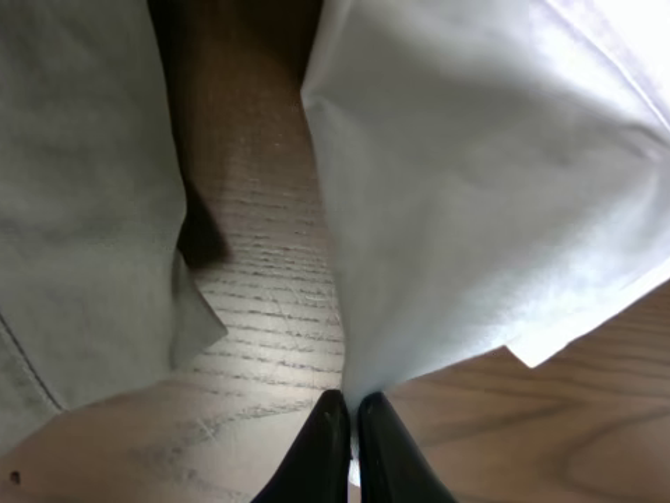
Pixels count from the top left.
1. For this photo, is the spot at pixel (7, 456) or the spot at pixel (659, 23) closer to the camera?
the spot at pixel (659, 23)
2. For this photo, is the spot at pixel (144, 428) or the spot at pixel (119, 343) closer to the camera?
the spot at pixel (119, 343)
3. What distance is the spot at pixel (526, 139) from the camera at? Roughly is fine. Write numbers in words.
eighteen centimetres
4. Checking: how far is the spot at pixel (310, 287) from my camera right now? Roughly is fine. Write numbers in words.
nineteen centimetres
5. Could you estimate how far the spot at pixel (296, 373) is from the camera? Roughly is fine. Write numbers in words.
twenty centimetres
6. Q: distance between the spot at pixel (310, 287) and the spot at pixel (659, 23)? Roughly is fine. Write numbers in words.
seventeen centimetres
